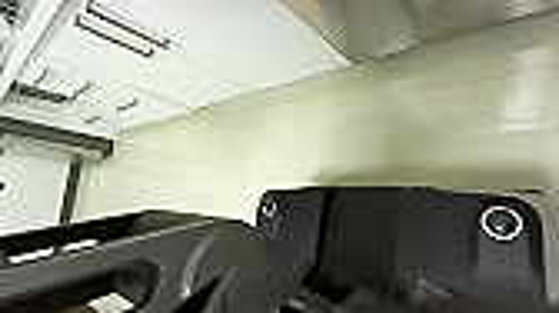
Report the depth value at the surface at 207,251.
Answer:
28.6 cm.
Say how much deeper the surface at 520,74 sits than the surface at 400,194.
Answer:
12.8 cm.
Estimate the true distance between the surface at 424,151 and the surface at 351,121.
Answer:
27.1 cm.
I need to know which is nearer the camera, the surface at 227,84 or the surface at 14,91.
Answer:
The surface at 227,84.
